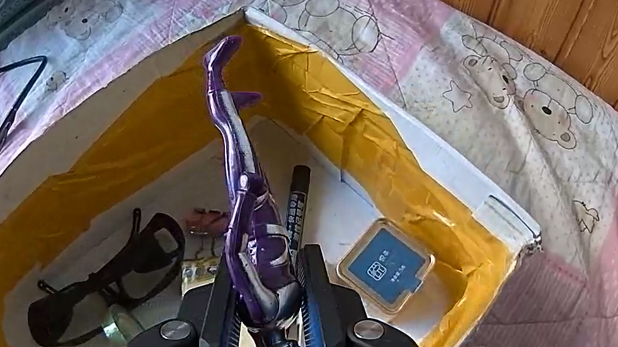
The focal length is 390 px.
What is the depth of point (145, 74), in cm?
23.1
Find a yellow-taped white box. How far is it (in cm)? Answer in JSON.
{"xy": [142, 142], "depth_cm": 26.2}
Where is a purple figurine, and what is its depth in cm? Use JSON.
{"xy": [257, 250], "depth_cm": 10.3}
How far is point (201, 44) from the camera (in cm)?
24.3
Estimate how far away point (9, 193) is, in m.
0.202
